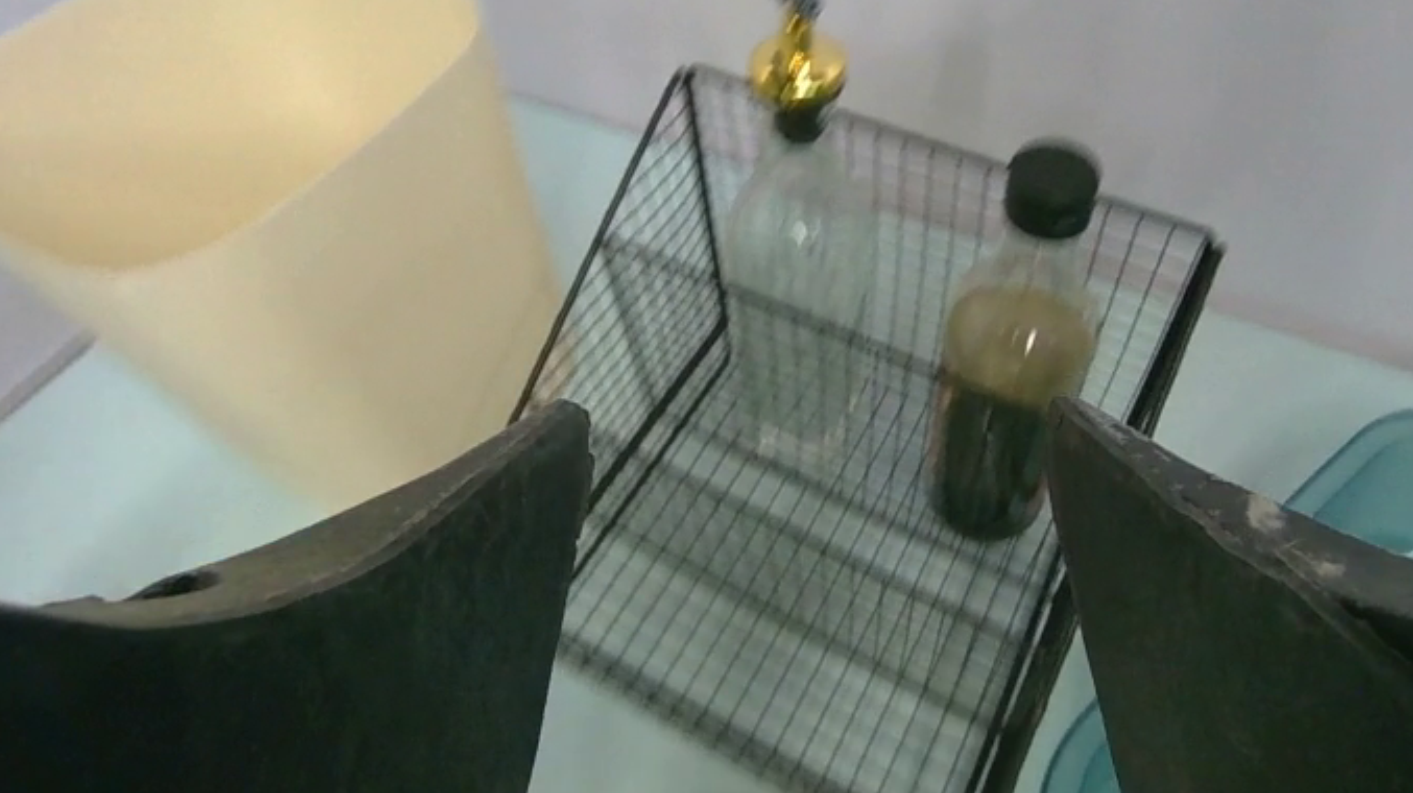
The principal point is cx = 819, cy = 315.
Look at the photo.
Operator: Could you estimate the x, y, z coordinates of the bottle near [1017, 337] relative to the camera? I'd like them in metres, and the axes are x right, y down, z forward.
Robot: 0.080, 0.009, 0.362
